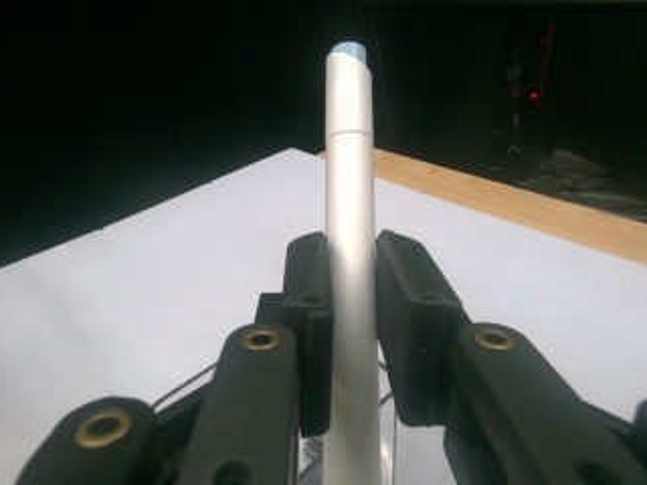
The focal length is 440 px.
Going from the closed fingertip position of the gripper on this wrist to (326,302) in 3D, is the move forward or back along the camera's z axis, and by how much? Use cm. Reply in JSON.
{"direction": "back", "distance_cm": 3.8}

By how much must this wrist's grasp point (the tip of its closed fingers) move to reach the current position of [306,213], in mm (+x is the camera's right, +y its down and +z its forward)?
(-21, -34, 307)

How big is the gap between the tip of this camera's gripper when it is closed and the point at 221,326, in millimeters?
205

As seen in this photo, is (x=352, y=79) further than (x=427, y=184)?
No

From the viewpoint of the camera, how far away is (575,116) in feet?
5.573

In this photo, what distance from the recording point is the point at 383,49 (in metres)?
1.325

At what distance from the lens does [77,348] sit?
0.287m

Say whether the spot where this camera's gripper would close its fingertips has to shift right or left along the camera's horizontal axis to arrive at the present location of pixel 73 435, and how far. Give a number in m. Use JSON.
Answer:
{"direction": "left", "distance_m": 0.034}

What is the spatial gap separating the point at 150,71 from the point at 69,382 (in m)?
0.708

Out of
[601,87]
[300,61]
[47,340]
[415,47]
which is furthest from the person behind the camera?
[601,87]

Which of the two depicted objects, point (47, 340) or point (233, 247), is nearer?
point (47, 340)

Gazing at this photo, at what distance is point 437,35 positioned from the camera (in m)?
1.314

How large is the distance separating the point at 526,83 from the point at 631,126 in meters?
0.421

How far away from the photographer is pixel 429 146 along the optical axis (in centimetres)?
149.3

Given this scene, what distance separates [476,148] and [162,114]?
1.049m

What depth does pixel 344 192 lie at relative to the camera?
0.316 feet

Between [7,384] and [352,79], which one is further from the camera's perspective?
[7,384]

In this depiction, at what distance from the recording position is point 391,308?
0.085 m

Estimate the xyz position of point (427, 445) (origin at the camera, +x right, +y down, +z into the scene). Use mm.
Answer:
(51, 99, 216)

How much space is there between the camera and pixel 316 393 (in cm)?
7.4

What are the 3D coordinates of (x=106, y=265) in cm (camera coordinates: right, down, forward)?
(-18.6, 2.0, 36.8)

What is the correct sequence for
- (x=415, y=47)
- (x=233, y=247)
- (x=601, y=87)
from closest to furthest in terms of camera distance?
(x=233, y=247) → (x=415, y=47) → (x=601, y=87)

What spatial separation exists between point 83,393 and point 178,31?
78.6cm

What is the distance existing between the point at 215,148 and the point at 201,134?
2.03 inches

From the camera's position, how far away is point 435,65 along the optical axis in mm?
1359

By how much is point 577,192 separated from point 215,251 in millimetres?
1752

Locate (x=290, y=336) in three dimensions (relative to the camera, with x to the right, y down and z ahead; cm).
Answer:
(-0.5, 1.5, 6.8)
